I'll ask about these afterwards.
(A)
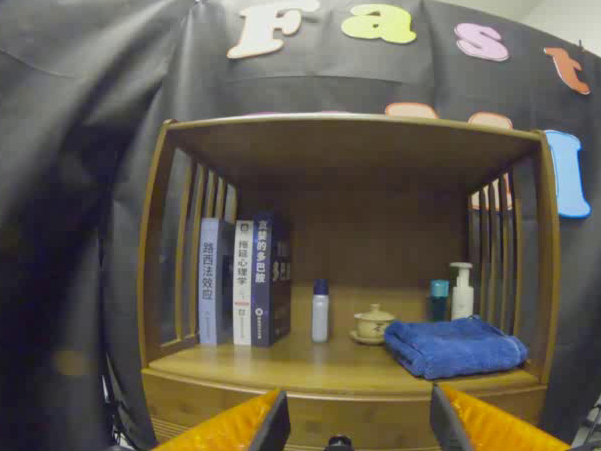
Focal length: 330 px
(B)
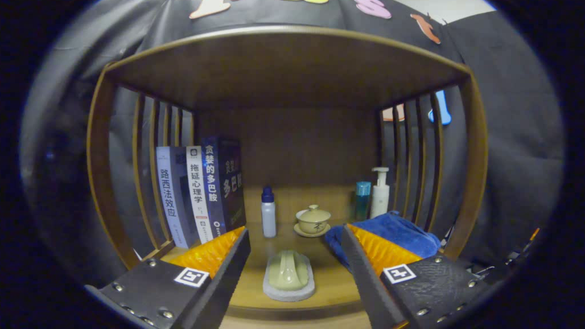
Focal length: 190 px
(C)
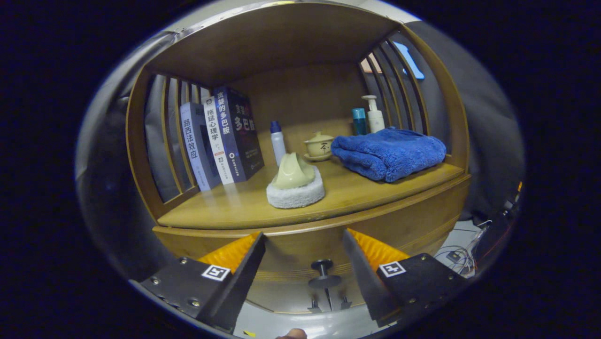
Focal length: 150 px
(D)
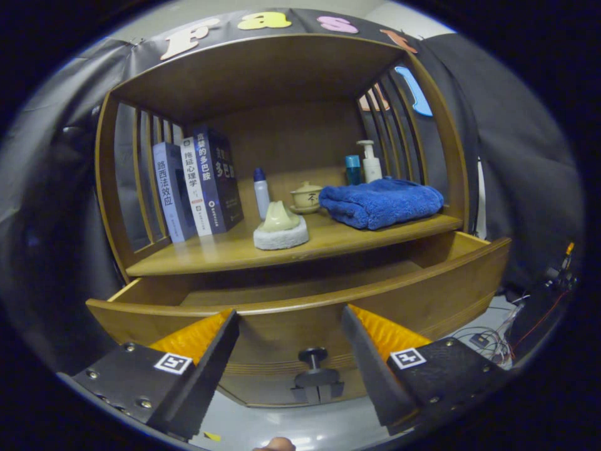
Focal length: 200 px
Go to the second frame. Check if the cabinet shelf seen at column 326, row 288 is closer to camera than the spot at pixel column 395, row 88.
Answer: yes
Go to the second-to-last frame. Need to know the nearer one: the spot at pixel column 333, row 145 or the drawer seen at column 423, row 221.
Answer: the drawer seen at column 423, row 221
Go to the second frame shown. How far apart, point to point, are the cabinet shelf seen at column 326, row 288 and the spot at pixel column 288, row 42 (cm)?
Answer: 37.9 cm
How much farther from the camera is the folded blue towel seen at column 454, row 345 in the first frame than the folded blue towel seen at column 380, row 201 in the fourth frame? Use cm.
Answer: 9.5 cm
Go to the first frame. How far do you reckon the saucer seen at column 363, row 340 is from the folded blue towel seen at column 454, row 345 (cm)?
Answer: 22.6 cm
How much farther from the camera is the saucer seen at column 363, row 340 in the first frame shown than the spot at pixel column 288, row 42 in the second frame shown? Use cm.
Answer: 38.9 cm
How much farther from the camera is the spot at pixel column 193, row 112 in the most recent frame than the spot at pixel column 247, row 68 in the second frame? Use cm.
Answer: 17.5 cm
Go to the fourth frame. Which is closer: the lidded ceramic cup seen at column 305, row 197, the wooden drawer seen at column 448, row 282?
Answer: the wooden drawer
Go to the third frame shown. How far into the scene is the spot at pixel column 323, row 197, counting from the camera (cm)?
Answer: 18.6 cm
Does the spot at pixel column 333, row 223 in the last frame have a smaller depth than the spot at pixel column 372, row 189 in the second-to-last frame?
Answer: no
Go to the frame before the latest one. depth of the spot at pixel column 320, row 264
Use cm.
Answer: 14.3 cm
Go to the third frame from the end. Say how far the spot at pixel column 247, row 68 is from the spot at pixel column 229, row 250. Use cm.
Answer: 25.3 cm
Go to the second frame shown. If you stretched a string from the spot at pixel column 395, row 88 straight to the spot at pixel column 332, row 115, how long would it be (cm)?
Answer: 21.8 cm
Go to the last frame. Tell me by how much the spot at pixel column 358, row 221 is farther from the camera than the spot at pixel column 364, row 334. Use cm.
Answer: 17.6 cm
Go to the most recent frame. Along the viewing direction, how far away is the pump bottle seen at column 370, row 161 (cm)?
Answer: 47.8 cm
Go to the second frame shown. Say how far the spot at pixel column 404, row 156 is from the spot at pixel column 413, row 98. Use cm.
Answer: 16.3 cm
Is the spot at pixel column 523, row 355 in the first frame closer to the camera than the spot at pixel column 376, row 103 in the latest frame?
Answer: yes
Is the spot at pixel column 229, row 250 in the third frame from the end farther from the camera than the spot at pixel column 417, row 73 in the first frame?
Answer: no
